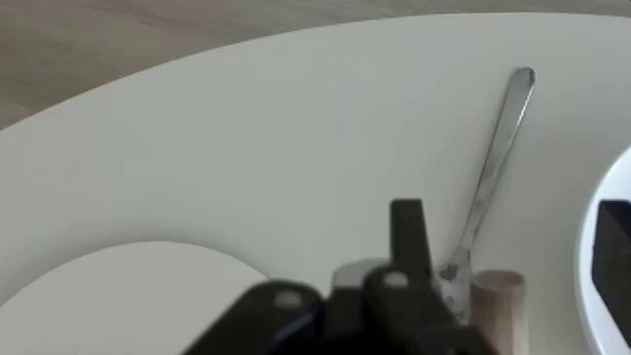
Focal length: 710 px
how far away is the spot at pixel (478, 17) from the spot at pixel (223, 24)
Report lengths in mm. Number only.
946

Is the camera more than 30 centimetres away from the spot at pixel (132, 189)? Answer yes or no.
yes

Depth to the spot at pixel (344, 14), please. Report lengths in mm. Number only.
1294

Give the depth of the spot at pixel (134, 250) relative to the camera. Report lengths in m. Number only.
0.398

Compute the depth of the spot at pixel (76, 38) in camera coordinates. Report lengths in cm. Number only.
135.4

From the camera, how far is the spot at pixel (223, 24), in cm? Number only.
132.1

